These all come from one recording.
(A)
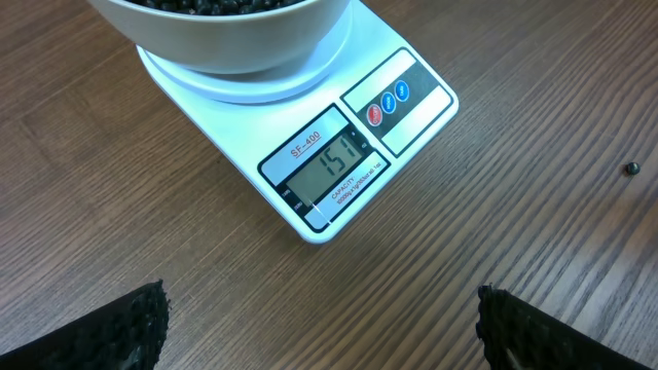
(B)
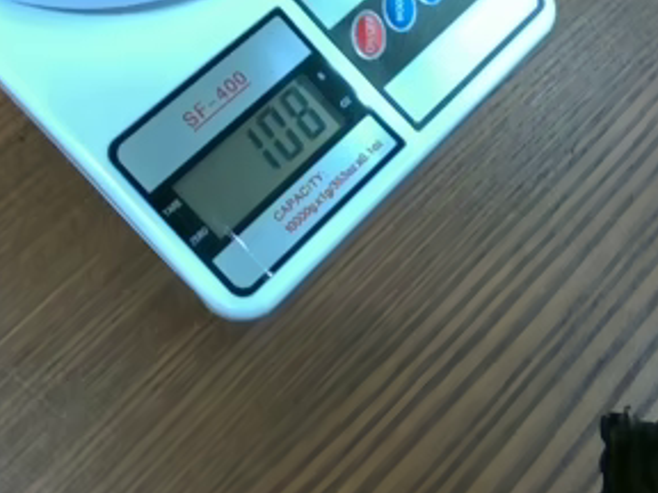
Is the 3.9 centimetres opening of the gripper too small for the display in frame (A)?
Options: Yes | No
No
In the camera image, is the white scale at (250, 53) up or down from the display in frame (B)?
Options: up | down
up
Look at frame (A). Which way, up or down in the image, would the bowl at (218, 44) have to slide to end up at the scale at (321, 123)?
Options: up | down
down
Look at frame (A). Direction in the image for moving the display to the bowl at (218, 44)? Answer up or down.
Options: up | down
up
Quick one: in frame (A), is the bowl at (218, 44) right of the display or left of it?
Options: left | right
left
